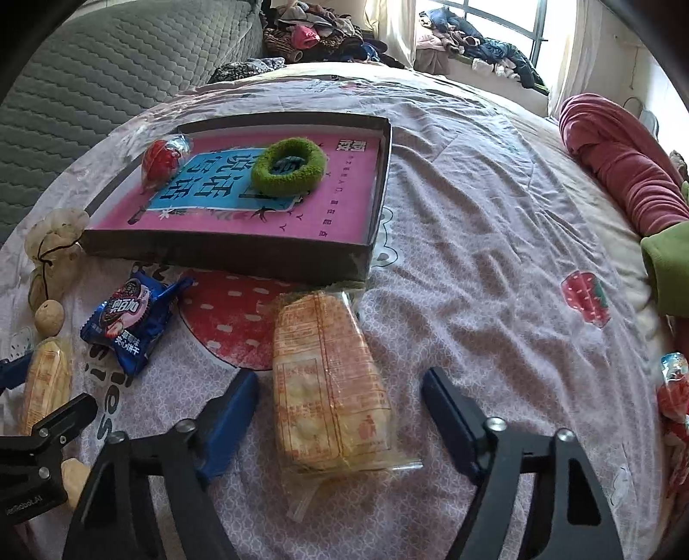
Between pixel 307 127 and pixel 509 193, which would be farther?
pixel 307 127

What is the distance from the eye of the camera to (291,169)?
21.6cm

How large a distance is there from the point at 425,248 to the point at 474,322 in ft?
0.21

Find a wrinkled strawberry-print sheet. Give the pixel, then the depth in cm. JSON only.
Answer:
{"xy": [495, 258], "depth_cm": 16.7}

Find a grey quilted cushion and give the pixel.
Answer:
(107, 77)

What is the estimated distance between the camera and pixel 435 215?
0.19 metres

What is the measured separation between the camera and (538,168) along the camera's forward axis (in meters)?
0.28

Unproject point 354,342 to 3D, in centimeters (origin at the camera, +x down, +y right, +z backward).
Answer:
(1.6, 0.5, -10.3)

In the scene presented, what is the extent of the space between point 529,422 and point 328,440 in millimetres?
104

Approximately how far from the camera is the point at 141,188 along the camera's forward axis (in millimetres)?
226

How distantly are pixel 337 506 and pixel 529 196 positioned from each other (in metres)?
0.33

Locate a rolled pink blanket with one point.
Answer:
(624, 172)

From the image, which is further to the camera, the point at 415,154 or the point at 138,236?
the point at 415,154

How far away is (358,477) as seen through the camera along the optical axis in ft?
0.29

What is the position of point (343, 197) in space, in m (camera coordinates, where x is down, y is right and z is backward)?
(-0.082, 0.001, -0.199)

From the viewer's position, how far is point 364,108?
0.33 m

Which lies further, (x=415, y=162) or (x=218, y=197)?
(x=415, y=162)

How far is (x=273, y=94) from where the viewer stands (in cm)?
39.9

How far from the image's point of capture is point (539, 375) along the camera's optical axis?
0.377 ft

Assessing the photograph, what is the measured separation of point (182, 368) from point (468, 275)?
18.0 cm

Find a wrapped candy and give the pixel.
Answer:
(674, 379)
